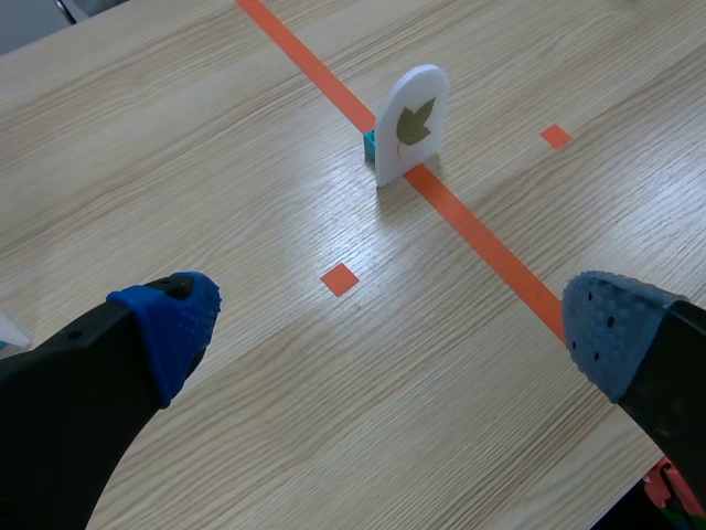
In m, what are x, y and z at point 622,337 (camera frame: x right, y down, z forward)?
(0.053, 0.013, 0.086)

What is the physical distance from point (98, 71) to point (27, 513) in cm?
45.6

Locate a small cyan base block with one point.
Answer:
(370, 144)

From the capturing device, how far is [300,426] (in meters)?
0.27

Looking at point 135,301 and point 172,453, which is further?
point 172,453

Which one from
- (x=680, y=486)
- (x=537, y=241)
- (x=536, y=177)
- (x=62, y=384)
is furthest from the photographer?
(x=536, y=177)

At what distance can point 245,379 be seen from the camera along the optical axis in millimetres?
283

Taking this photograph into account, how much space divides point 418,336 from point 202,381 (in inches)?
5.73

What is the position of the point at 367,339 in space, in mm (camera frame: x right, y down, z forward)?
(7, 44, 290)

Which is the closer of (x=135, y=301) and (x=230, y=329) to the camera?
(x=135, y=301)

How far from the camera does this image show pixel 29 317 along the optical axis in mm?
307

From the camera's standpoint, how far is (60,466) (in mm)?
68

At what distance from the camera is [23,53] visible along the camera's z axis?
16.52 inches

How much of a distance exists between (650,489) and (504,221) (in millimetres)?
193

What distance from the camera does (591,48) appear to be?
1.303ft

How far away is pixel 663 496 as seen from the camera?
0.841ft

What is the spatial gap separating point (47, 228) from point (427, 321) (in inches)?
11.87

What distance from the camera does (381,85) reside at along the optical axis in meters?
0.39
